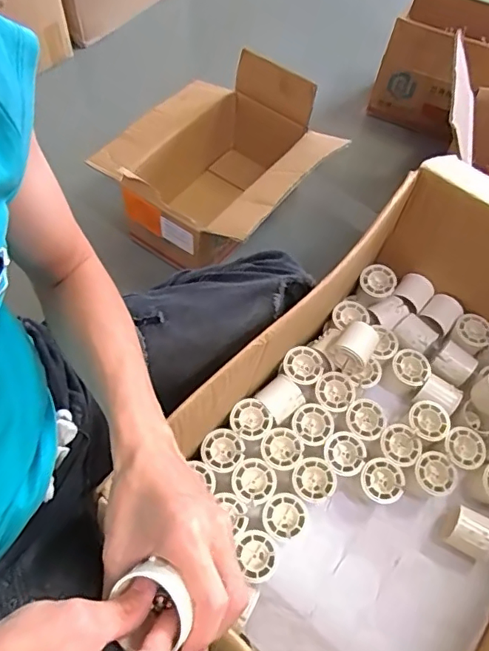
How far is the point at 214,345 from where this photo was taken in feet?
2.059

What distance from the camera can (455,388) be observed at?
72.5cm

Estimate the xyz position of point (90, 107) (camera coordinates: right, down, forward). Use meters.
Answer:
(-0.445, -0.630, 1.486)

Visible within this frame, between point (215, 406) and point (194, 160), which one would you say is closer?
point (215, 406)

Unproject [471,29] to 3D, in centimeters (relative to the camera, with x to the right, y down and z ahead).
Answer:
(56.3, -73.3, 126.6)

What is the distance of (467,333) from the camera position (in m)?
0.770

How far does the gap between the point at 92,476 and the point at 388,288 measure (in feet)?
1.657

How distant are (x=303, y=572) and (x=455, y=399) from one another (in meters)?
0.311

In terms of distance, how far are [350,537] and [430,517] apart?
0.114m

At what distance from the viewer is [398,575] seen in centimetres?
64.1

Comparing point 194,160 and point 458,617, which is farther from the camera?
point 194,160

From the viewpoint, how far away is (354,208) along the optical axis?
3.998 feet

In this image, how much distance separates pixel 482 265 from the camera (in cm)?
72.3

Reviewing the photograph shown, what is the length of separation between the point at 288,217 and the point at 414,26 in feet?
1.804

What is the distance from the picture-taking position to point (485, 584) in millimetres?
633

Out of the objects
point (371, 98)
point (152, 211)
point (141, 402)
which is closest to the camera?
point (141, 402)

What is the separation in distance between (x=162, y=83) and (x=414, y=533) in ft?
4.995

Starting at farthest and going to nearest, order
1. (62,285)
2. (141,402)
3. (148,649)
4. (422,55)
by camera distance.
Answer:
1. (422,55)
2. (62,285)
3. (141,402)
4. (148,649)

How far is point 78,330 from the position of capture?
1.476 feet

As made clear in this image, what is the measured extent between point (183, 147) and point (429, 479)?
94.4 centimetres

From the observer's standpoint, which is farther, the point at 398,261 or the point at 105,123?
the point at 105,123

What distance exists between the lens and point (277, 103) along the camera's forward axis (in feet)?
3.655

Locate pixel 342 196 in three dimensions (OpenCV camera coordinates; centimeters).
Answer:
(23.6, -31.2, 123.7)
